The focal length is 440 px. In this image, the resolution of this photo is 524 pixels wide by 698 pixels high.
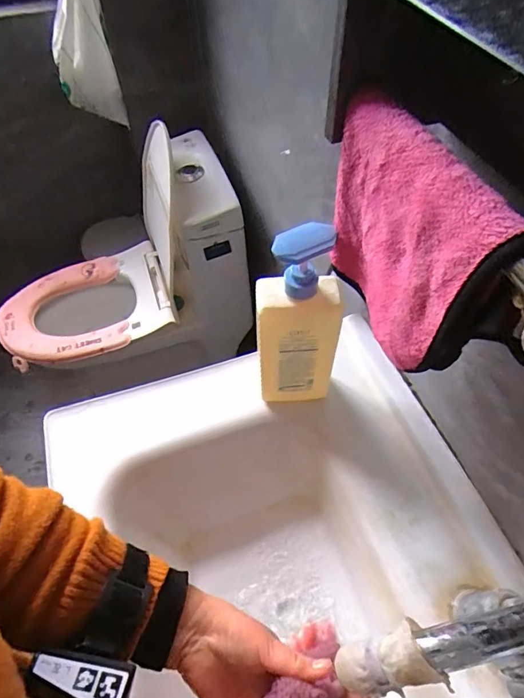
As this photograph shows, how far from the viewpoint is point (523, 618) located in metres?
0.24

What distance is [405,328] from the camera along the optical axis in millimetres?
332

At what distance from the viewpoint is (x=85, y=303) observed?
1409 mm

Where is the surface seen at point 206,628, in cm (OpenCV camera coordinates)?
(-4.4, 22.6, 34.7)

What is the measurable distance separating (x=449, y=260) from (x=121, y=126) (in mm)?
1215

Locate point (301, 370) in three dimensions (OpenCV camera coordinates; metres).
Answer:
(0.048, 0.026, 0.531)

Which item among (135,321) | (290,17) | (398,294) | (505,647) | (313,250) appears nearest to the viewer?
(505,647)

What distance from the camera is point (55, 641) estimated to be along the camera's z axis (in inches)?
11.90

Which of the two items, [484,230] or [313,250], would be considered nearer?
[484,230]

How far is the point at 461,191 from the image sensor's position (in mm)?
259

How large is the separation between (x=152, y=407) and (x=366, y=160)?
45.5 cm

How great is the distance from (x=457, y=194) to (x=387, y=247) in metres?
0.08

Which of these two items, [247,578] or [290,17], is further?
[290,17]

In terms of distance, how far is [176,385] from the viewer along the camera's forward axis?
0.64 m

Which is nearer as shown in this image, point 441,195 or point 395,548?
point 441,195

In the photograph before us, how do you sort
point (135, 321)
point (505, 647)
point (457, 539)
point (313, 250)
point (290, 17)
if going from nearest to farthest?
point (505, 647)
point (313, 250)
point (457, 539)
point (290, 17)
point (135, 321)

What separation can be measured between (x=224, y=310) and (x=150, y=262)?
30.6cm

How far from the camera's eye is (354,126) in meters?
0.34

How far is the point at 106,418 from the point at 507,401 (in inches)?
20.13

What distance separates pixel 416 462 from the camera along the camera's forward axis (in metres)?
0.56

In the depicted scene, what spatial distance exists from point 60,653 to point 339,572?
15.22 inches

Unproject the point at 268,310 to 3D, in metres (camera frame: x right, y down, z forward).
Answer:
(0.006, -0.039, 0.446)

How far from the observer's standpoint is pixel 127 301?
1.41 m
